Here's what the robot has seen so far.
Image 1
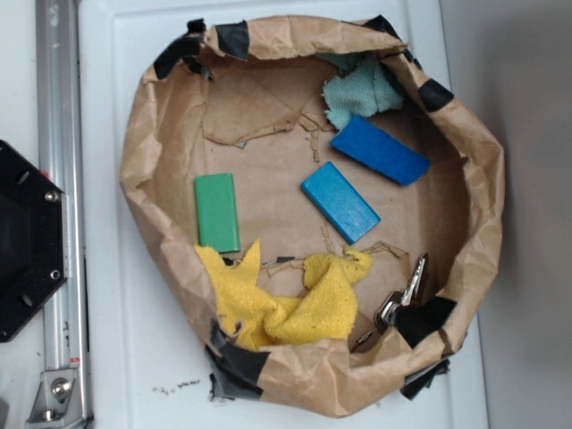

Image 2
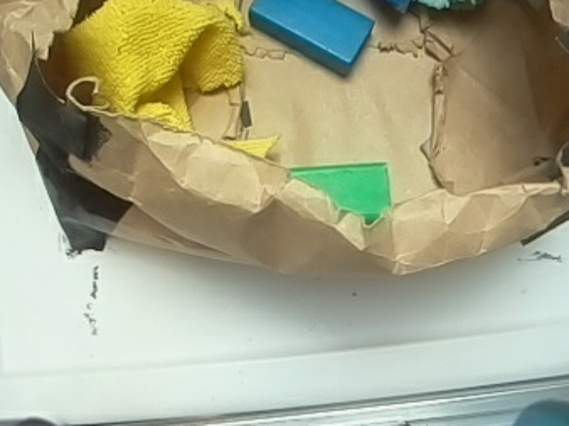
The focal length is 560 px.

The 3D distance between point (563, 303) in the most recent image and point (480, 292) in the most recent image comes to 4.7cm.
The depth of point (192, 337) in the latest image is 29.2cm.
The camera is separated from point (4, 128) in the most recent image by 31.0cm.
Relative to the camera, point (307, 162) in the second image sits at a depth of 29.6cm.
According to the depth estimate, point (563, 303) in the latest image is 29.8cm from the camera.
